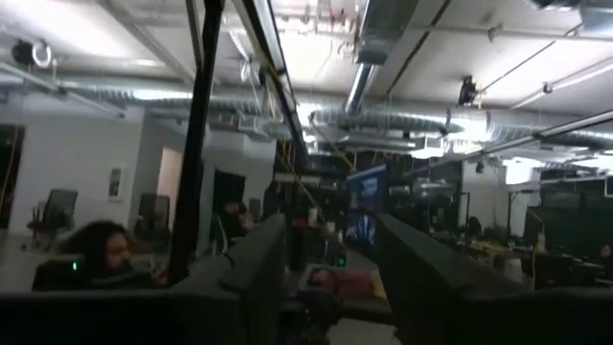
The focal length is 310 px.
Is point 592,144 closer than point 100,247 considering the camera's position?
No

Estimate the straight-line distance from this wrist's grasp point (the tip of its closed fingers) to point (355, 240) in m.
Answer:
1.292

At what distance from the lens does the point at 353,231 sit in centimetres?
139.8

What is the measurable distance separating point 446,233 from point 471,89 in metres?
2.154

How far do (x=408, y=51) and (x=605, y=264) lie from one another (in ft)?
11.696

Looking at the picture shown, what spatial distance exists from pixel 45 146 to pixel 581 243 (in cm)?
731.6

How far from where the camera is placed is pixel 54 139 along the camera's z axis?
4.190 metres

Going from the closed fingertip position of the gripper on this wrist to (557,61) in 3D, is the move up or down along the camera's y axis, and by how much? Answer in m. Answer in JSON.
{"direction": "up", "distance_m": 1.089}

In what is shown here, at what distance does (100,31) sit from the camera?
3.065m

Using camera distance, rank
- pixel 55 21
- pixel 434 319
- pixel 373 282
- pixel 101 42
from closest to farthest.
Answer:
pixel 434 319 → pixel 373 282 → pixel 55 21 → pixel 101 42

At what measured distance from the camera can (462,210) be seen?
468.1 cm

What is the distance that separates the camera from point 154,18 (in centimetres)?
258.0

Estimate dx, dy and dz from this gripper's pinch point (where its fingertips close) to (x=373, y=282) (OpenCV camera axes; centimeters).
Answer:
(26.2, 40.2, 109.4)

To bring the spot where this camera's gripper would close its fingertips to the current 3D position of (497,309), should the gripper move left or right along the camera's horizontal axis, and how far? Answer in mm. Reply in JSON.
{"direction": "right", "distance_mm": 22}

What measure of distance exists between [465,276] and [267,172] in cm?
457.0

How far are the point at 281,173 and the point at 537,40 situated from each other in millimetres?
3262

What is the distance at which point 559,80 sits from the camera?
10.578ft

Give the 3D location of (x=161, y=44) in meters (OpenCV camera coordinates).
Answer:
(-1.458, -1.333, 3.157)

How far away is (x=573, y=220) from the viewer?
4.219 meters

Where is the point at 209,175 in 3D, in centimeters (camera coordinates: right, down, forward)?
(-135.0, 2.3, 444.6)

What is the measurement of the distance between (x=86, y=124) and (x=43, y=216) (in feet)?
4.371

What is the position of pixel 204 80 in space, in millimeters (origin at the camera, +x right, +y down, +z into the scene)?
(-272, -257, 850)

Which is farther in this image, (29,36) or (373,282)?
(29,36)

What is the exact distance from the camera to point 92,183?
13.677 ft

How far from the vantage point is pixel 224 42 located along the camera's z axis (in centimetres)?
328.6

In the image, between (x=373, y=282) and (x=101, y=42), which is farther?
(x=101, y=42)

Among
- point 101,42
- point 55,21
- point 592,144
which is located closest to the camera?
point 55,21
